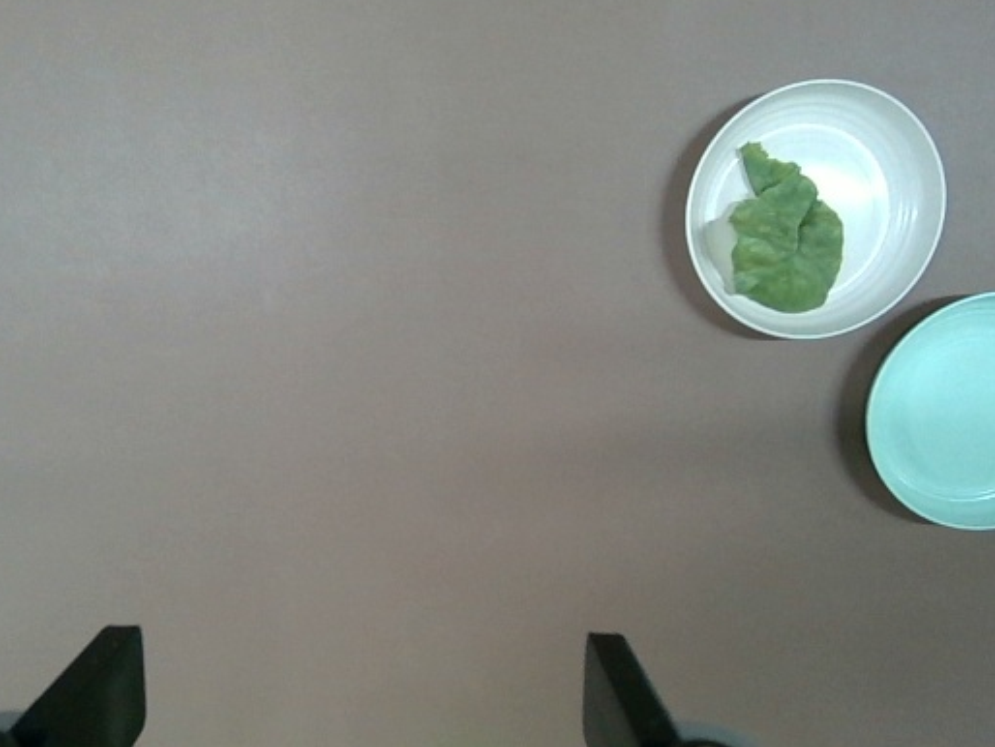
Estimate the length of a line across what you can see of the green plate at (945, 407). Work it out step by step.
Real span ≈ 18.3 cm
Edge pixels: (946, 308), (946, 525)
Span in pixels = 525 − 308 = 217 px
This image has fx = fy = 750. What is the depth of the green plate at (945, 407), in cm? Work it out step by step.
Depth = focal length × real span / span in pixels = 750 × 18.3 / 217 = 63.2 cm
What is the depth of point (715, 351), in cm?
62.8
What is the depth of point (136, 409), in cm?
65.6
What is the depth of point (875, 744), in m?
0.68
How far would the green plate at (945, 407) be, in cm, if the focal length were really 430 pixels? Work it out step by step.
Depth = focal length × real span / span in pixels = 430 × 18.3 / 217 = 36.3 cm
